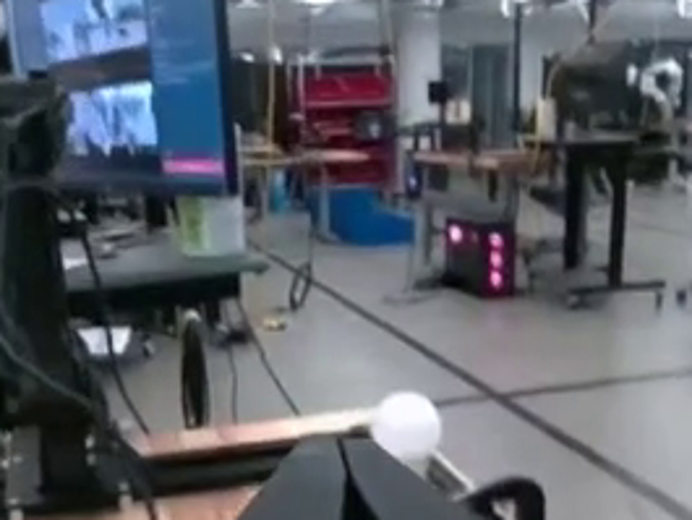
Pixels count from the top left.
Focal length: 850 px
Between the surface at (x=398, y=210) and the surface at (x=278, y=286), which is further from where the shot was taken?

Looks like the surface at (x=398, y=210).

So is the surface at (x=476, y=150) further from the camera than 2.3 meters, would you say? Return a boolean.

true

How far does the surface at (x=270, y=278) sit from the surface at (x=476, y=150)?

I'd say 1.58 meters.

Is the surface at (x=419, y=163) nearer the camera than the surface at (x=191, y=377), or is it the reverse?

That would be the surface at (x=191, y=377).

So how far is the surface at (x=191, y=377) from the surface at (x=398, y=210)?

Looks like 4.72 meters.

The surface at (x=387, y=239): more than 5 meters from the lens or not? Return a boolean.

true

Find the depth of the surface at (x=270, y=278).

Looks like 5.52 meters.

